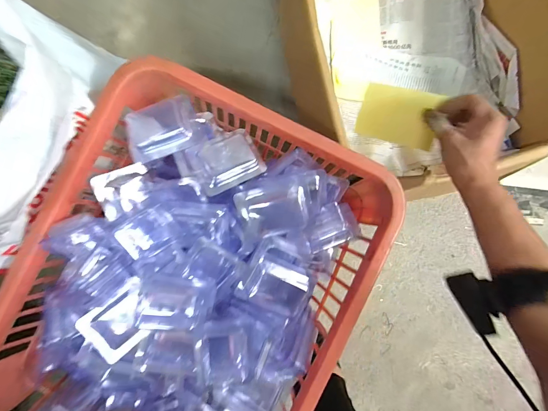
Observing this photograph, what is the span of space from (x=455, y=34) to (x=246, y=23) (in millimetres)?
477

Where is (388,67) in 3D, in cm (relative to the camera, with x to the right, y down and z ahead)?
(24.7, -29.8, 62.3)

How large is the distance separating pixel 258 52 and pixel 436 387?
1.02 m

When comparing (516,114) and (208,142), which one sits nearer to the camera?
(208,142)

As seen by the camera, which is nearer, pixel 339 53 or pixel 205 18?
pixel 339 53

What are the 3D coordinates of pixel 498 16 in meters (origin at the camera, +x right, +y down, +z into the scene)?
(0.426, -0.359, 0.549)

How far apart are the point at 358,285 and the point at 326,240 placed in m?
0.08

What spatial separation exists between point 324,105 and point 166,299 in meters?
0.35

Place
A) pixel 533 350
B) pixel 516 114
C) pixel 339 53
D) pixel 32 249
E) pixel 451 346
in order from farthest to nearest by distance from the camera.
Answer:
pixel 451 346
pixel 339 53
pixel 516 114
pixel 32 249
pixel 533 350

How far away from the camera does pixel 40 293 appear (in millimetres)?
358

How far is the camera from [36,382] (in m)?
0.38

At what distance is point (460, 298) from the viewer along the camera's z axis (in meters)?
0.33

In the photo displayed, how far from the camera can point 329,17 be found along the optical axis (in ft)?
1.97

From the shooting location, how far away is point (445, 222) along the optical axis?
0.78 meters

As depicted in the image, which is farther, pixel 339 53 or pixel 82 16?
pixel 82 16

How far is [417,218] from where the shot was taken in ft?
2.54

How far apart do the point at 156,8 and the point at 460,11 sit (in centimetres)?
69.3

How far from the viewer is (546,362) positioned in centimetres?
26.8

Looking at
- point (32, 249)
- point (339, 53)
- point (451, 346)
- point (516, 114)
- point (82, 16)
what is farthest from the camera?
point (451, 346)

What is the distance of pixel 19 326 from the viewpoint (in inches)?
13.98

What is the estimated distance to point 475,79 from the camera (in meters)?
0.59

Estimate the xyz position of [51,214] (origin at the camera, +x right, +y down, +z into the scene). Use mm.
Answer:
(-253, 11, 329)

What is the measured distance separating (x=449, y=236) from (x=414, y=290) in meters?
0.17
